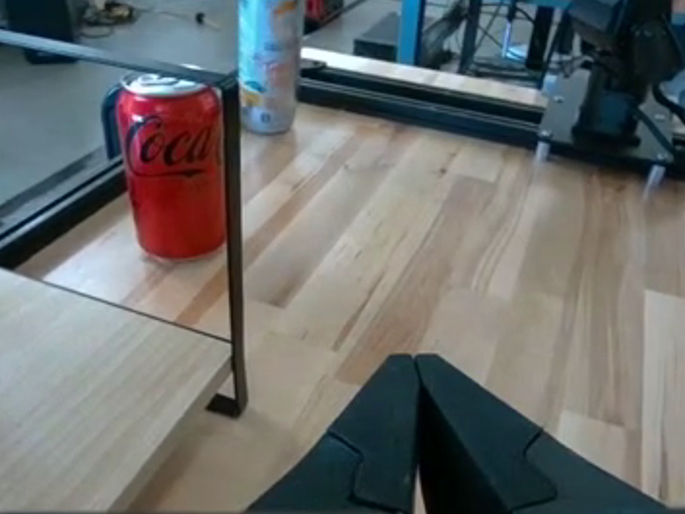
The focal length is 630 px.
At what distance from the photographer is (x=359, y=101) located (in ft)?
2.275

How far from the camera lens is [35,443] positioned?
26.1 centimetres

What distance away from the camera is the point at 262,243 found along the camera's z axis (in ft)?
1.561

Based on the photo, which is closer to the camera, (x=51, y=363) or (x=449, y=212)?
(x=51, y=363)

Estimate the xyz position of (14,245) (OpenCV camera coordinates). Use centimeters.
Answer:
(-22.4, -0.8, 43.4)

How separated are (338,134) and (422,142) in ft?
0.280

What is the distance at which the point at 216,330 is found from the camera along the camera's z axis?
1.284ft

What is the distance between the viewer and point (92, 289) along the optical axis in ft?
1.375

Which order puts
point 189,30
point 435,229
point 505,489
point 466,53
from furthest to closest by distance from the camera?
point 189,30
point 466,53
point 435,229
point 505,489

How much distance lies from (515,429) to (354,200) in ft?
1.524

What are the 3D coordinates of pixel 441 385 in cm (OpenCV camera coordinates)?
(1.4, 1.8, 9.0)

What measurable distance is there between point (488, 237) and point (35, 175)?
2335 mm

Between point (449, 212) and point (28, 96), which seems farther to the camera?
point (28, 96)

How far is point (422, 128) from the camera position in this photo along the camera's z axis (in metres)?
0.668

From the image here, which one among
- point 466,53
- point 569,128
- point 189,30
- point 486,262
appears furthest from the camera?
point 189,30

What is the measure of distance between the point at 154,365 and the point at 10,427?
0.065 m

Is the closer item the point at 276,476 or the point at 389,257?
the point at 276,476

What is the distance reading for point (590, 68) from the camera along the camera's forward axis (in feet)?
1.975

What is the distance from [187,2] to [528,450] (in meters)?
4.650

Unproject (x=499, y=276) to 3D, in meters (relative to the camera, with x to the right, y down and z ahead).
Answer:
(0.114, 0.014, 0.453)

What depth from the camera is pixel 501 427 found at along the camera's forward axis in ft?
0.245

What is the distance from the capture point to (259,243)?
1.560 ft

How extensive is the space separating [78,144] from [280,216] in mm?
2443
